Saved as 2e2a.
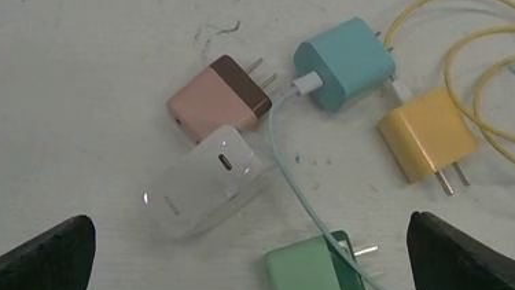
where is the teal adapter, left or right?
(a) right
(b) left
(a) right
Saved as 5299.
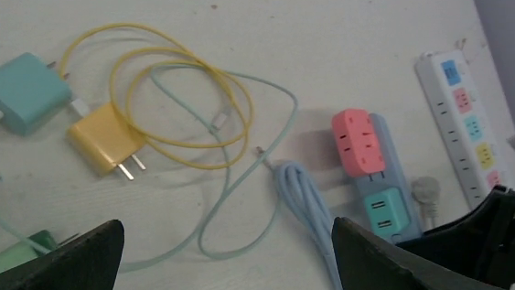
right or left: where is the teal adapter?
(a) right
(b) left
(b) left
